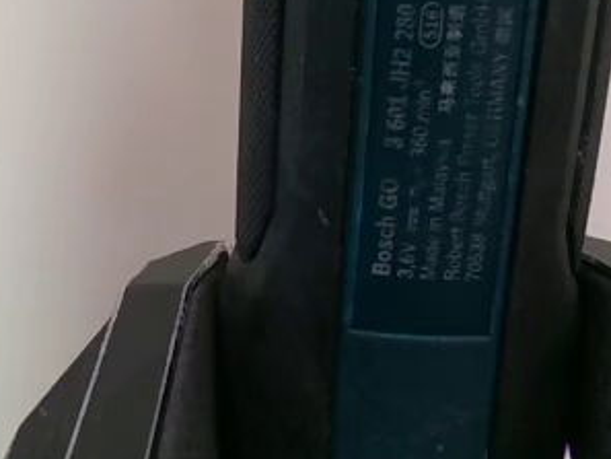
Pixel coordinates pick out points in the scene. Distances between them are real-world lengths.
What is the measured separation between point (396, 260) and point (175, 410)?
0.022m

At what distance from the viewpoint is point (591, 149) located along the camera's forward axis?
0.072 m

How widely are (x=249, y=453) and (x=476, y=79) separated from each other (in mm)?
42

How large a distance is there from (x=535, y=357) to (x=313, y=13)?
3.7 cm

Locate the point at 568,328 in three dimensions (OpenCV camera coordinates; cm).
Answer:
(2.5, 1.0, 7.6)

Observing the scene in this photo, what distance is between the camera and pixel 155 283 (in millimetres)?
79

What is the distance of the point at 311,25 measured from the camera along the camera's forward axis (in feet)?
0.217

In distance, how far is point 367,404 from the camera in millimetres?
73

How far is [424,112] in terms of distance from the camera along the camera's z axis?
0.216 ft

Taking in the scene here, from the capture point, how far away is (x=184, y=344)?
0.071 m

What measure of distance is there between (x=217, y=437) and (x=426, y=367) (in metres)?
0.023

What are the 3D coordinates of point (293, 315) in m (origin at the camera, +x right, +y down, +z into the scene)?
(-0.001, 0.008, 0.073)

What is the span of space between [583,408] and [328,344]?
29mm

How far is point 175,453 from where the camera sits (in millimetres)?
64

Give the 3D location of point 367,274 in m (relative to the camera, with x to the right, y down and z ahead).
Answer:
(0.005, 0.004, 0.070)

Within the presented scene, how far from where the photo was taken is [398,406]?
73mm

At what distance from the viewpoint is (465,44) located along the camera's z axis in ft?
0.212

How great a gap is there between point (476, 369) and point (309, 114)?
0.089ft
